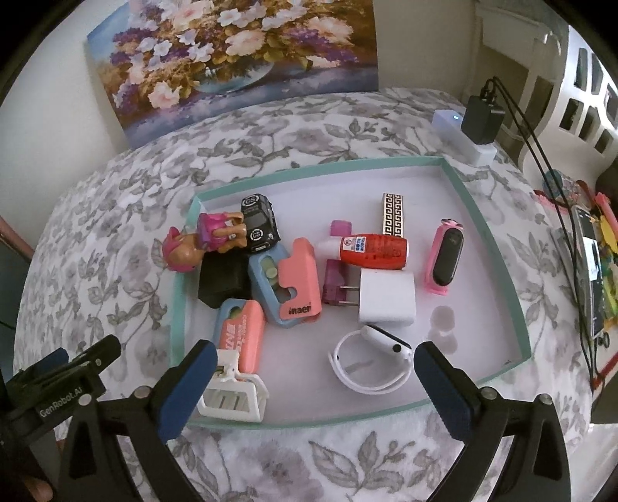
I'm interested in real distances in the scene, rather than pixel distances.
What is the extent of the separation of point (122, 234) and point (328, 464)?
395 mm

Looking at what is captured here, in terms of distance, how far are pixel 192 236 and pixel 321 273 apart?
11.5 cm

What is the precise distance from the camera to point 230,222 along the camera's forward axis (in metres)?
0.182

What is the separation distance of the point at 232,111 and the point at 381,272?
0.451 meters

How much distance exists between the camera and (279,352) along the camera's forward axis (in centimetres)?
18.3

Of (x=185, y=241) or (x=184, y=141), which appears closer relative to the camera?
(x=185, y=241)

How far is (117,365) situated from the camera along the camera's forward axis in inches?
7.50

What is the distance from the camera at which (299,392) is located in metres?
0.168

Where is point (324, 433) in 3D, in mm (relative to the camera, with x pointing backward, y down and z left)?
(-153, 124, -9)

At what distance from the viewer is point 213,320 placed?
0.201 meters

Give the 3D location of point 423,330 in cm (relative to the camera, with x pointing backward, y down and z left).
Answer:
(-17.6, 4.8, -9.0)

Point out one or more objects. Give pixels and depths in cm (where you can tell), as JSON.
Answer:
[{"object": "flower painting", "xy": [231, 50]}, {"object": "teal-rimmed white tray", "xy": [481, 226], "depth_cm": 18.8}, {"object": "black adapter", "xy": [477, 123], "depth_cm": 21.3}, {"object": "red bottle", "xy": [376, 251], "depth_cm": 17.2}, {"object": "pink dog toy", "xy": [185, 247], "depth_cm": 17.0}, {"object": "white hair clip", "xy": [233, 399], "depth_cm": 14.7}]

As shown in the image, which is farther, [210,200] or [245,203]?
[210,200]

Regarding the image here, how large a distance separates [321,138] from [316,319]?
0.251m

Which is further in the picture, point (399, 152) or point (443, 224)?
point (399, 152)

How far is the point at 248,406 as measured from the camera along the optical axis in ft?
0.467

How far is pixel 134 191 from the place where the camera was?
31.8 cm

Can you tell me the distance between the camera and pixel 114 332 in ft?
0.685
